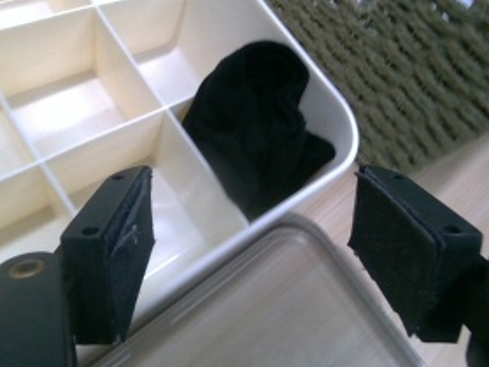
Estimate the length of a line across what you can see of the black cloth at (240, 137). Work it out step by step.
Physical size: about 5.0 cm
Endpoints: (207, 159), (300, 99)
Size in the image = sqrt((300 - 207)^2 + (159 - 99)^2) = 111 px
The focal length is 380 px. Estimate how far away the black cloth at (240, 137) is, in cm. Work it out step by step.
Depth = focal length * physical size / size in the image = 380 * 5.0 / 111 = 17.1 cm
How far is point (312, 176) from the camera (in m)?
0.164
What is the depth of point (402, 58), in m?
0.203
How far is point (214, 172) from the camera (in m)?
0.165
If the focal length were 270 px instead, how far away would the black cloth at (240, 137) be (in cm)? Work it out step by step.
Depth = focal length * physical size / size in the image = 270 * 5.0 / 111 = 12.2 cm
